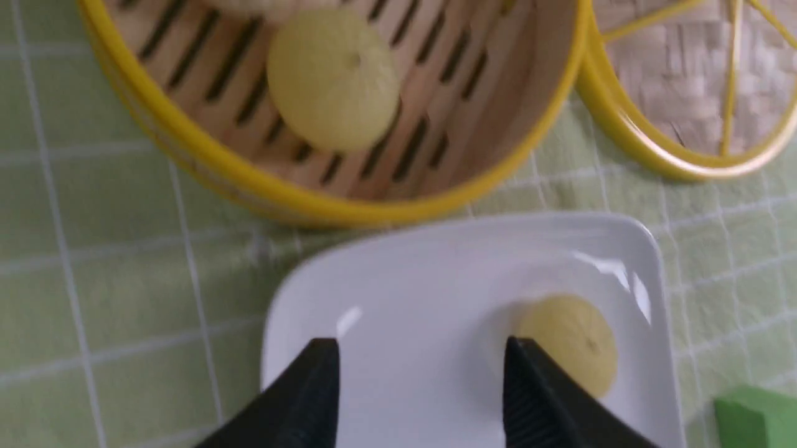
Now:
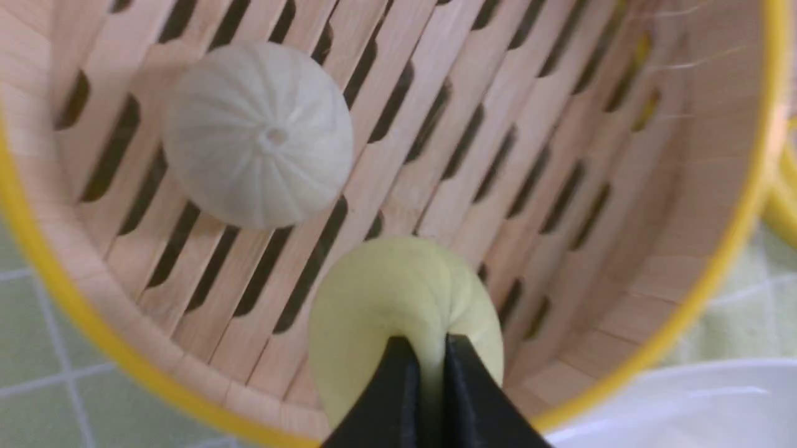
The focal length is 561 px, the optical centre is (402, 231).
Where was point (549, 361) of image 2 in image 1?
[444, 184]
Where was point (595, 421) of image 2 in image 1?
[475, 251]
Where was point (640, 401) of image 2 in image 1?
[508, 239]
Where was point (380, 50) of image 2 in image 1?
out of view
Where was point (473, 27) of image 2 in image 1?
out of view
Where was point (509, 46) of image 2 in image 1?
out of view
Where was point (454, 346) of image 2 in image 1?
on the gripper
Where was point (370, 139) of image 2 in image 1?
out of view
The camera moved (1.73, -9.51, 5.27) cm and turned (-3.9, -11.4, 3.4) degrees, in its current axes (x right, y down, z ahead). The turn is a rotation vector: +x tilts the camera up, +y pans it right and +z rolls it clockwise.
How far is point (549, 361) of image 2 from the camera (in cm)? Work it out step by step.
Match in image 1: (444, 184)
Lens distortion: small
With the camera's turn undone = (444, 184) rotated by (3.9, 11.4, -3.4) degrees = (556, 137)
Shift in y = 137 − 361 = -224 px
Pixels from centre = 137 − 231 = -94 px
Depth = (focal length × move down − pixels from centre × move ahead) ÷ shift = (561 × (-9.51) − (-94) × 5.27) ÷ (-224) = (-5335.11 − (-495.38)) ÷ (-224) = -4839.73 ÷ (-224) = 21.6 cm
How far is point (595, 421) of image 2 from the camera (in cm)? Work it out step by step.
Match in image 1: (475, 251)
Lens distortion: small
With the camera's turn undone = (475, 251) rotated by (3.9, 11.4, -3.4) degrees = (593, 205)
Shift in y = 205 − 421 = -216 px
Pixels from centre = 205 − 231 = -26 px
Depth = (focal length × move down − pixels from centre × move ahead) ÷ shift = (561 × (-9.51) − (-26) × 5.27) ÷ (-216) = (-5335.11 − (-137.02)) ÷ (-216) = -5198.09 ÷ (-216) = 24.1 cm
